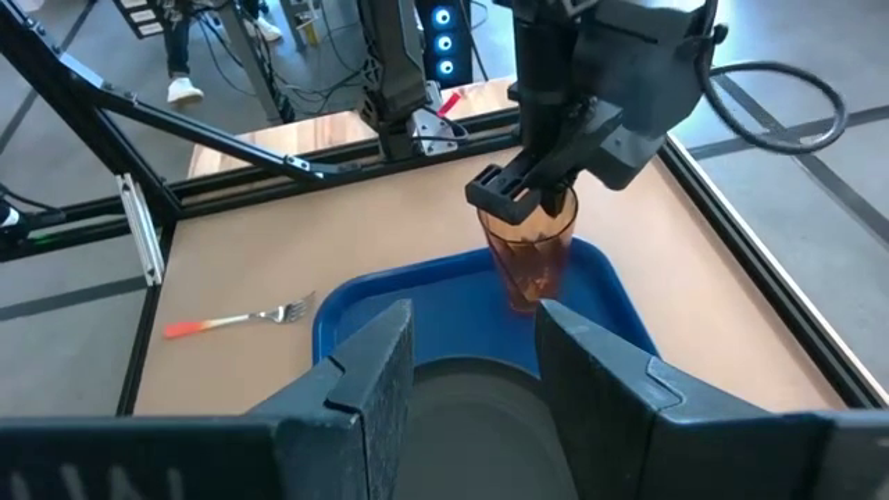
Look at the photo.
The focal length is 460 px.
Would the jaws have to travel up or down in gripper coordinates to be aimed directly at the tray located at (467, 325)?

Down

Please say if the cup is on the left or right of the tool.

Right

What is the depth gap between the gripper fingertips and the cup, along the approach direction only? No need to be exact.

About 29 cm

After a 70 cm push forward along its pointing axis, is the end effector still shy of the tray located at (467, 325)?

No

